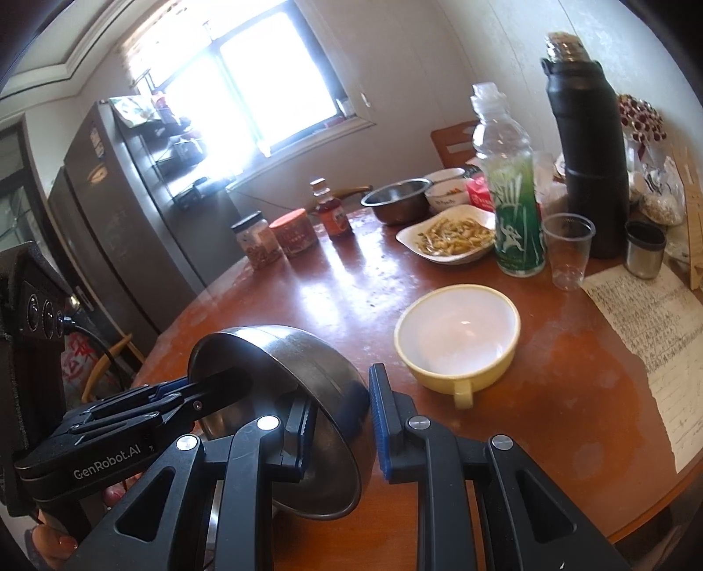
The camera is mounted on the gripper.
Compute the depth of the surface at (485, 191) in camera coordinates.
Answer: 38.6 cm.
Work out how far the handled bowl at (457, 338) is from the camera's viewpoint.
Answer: 25.7 cm.
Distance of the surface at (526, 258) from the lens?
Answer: 27.4 cm.
